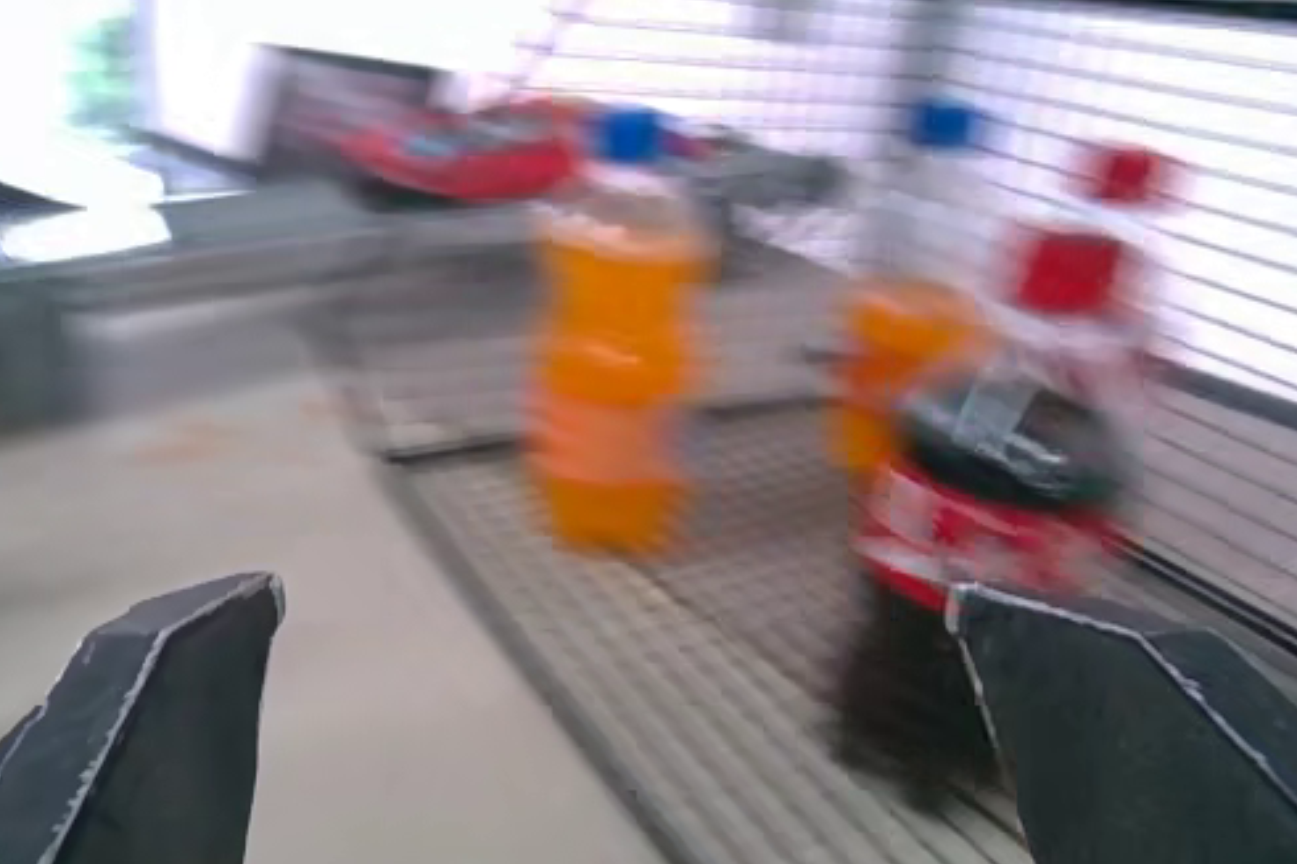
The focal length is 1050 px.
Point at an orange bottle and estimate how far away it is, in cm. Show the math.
Pixel: (624, 249)
Edges: (610, 550), (629, 109)
Size in the image = sqrt((629 - 610)^2 + (550 - 109)^2) = 441 px
Real size ≈ 15.6 cm
Distance from the camera = focal length * real size / size in the image = 1050 * 15.6 / 441 = 37.1 cm
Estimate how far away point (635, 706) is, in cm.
32.0
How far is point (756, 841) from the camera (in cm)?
27.4
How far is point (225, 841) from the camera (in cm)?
8.5
